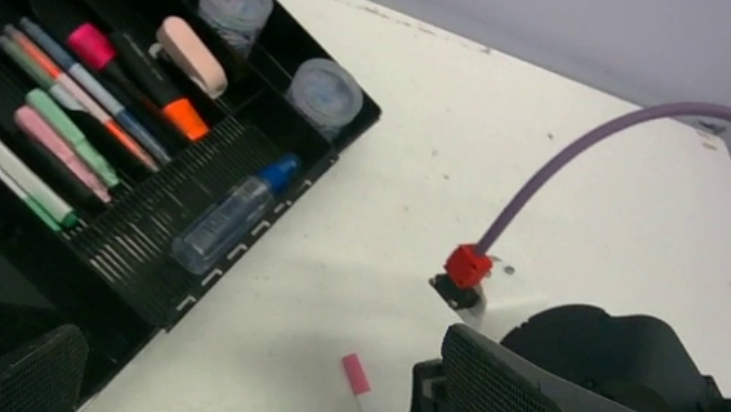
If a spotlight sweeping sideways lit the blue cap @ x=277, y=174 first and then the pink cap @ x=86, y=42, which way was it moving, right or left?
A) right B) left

B

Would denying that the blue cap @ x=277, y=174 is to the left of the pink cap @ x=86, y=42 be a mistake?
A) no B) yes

A

